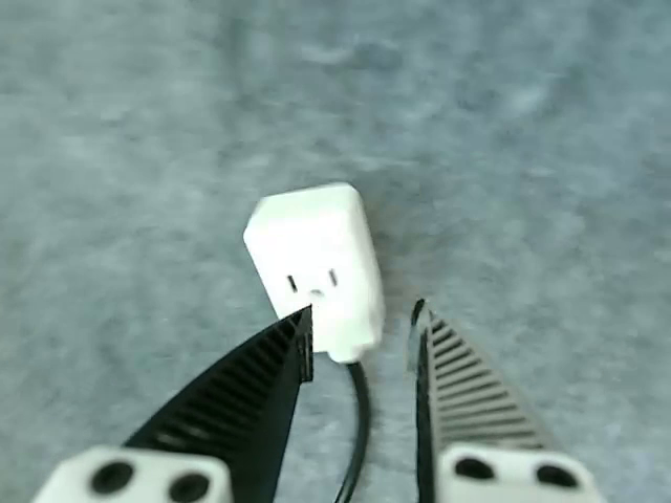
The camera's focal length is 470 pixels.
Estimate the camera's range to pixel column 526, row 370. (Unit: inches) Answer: 6.4 in
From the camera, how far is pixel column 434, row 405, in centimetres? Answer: 9.0 cm
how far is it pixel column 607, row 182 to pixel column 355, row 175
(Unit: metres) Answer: 0.072 m
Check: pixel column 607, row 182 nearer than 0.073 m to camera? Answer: Nope
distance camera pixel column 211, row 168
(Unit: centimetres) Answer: 14.5 cm
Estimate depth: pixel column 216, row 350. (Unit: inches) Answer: 6.7 in
